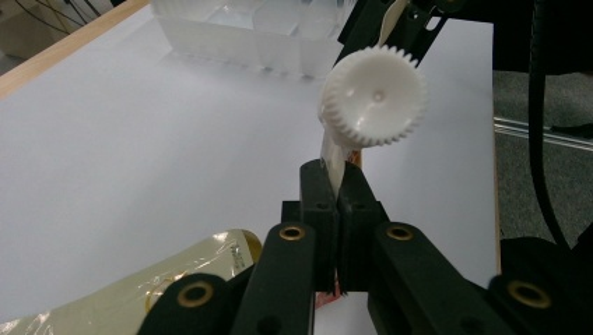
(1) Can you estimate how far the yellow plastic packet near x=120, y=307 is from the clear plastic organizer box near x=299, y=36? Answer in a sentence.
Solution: It's about 26.4 cm.
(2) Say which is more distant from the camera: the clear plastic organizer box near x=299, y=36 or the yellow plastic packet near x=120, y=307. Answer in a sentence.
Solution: The farther one is the clear plastic organizer box.
